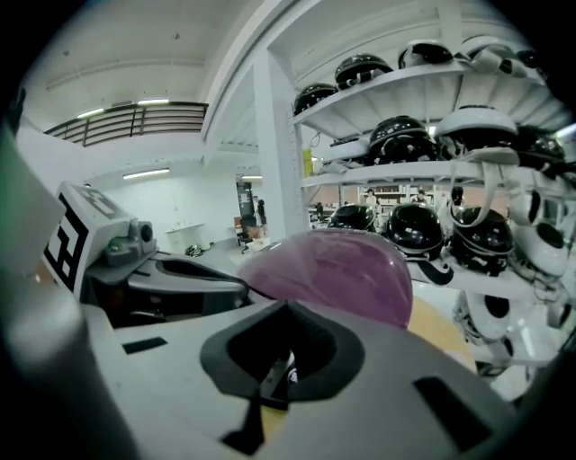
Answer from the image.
Determine whether the spot at pixel x=285, y=136 or the spot at pixel x=183, y=287 is closer to the camera.
=> the spot at pixel x=183, y=287
distance from camera to the spot at pixel x=282, y=118?
=> 73.7 centimetres
the spot at pixel x=305, y=226 further than 69 centimetres from cam
=> yes
